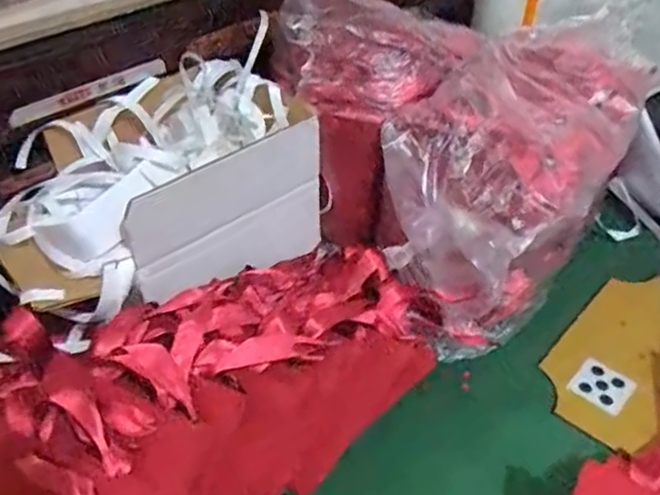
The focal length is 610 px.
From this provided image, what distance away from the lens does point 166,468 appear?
410mm

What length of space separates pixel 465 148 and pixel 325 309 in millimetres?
175

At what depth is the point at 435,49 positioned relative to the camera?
1.908 ft

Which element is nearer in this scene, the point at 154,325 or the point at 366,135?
the point at 154,325

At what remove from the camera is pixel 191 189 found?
0.471 meters

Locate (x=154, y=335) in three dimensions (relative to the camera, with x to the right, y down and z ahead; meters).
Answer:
(-0.129, 0.065, 0.447)

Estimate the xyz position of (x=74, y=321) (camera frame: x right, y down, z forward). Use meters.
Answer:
(-0.213, 0.062, 0.507)

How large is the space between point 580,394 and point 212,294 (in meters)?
0.320

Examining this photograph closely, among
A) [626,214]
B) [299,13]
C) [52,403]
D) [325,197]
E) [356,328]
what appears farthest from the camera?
[626,214]

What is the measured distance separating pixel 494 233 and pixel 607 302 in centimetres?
20.2

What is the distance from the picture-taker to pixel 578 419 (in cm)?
50.8

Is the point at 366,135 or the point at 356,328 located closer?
the point at 356,328

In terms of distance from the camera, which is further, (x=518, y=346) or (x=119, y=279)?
(x=518, y=346)

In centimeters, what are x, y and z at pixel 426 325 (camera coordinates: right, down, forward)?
(8.7, 7.0, 55.4)

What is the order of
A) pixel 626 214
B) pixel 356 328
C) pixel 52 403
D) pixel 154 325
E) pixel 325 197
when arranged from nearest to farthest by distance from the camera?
pixel 52 403 < pixel 154 325 < pixel 356 328 < pixel 325 197 < pixel 626 214

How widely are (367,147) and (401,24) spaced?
0.379ft

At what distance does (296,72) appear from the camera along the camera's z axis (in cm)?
58.1

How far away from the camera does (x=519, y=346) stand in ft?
1.824

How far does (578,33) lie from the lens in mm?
598

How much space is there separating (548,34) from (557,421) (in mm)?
363

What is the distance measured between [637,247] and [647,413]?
21.2 centimetres

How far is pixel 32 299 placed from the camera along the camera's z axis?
0.446 m

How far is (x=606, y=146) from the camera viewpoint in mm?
528
